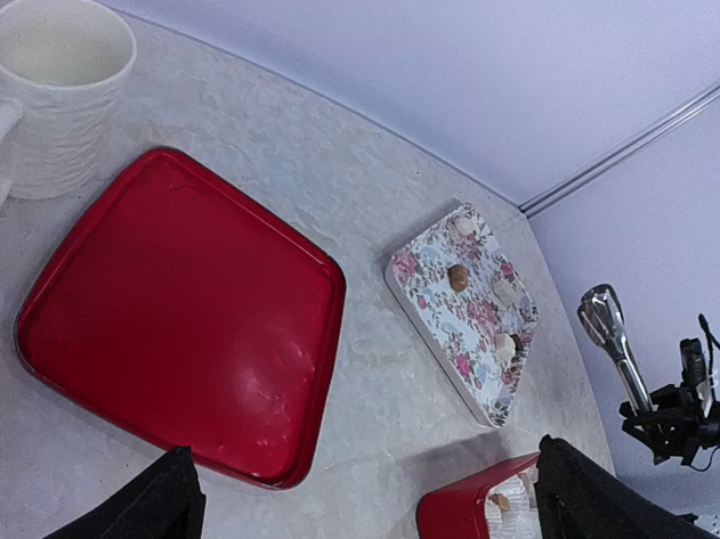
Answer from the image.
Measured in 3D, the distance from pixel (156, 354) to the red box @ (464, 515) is 23.0 cm.
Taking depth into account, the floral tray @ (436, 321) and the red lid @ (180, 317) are 26.0 cm apart.
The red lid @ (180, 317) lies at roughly 22.4 cm from the camera.
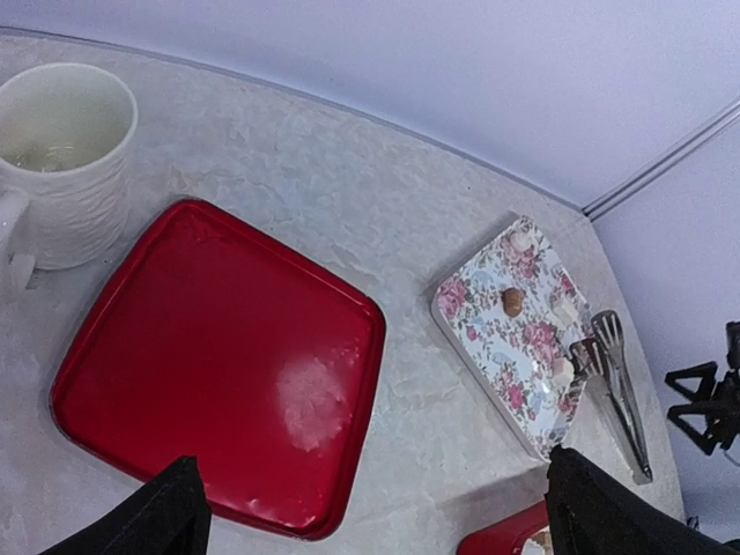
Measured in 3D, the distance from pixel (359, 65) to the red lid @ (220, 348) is 35.8 cm.
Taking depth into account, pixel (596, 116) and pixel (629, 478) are 56.5 cm apart.
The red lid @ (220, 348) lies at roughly 24.3 cm from the camera.
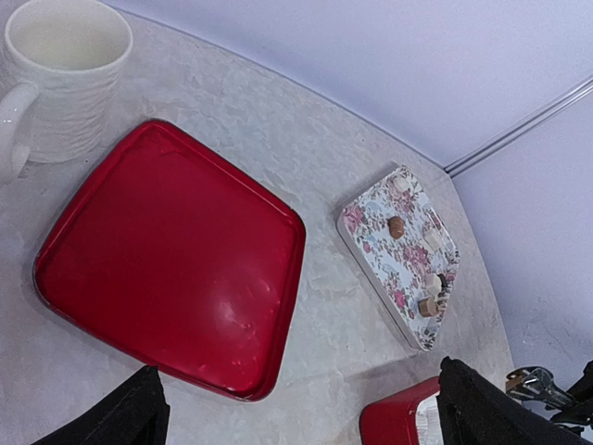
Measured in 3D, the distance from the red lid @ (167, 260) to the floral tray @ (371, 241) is 26.3 cm.
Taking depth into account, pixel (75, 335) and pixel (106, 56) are 18.7 cm apart.
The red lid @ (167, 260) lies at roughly 22.4 cm from the camera.
